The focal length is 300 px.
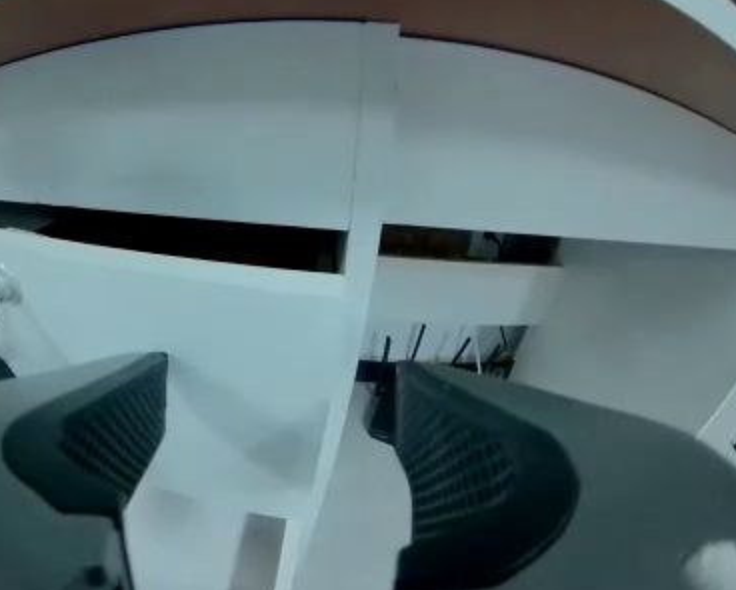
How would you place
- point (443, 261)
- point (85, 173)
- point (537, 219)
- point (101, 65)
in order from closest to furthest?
point (101, 65) < point (85, 173) < point (537, 219) < point (443, 261)

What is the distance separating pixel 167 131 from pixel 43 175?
8.1 centimetres

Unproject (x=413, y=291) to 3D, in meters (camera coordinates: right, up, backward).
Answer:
(0.091, 0.007, -0.635)

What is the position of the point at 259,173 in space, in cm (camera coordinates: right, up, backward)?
(-3.9, 4.4, -10.0)

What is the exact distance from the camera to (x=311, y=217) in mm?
112

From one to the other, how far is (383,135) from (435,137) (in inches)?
1.07

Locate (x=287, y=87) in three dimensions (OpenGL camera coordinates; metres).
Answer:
(-0.025, 0.070, -0.084)

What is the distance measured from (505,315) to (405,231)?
294mm

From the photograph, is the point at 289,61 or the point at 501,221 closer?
the point at 289,61

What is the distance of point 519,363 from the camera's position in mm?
797

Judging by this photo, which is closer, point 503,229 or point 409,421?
point 409,421

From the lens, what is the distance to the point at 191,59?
0.235 ft

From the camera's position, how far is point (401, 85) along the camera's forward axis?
100 millimetres

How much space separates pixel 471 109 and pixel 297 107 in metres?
0.07

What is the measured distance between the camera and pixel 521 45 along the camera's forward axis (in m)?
0.09

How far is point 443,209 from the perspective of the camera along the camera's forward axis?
13.1 centimetres

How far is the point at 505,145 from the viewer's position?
118mm

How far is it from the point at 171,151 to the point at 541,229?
17.0 centimetres

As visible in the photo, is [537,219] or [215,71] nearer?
[215,71]

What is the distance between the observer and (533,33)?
73 mm

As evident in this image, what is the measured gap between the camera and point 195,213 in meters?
0.10

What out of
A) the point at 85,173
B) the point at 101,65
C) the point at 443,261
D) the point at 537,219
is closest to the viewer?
the point at 101,65
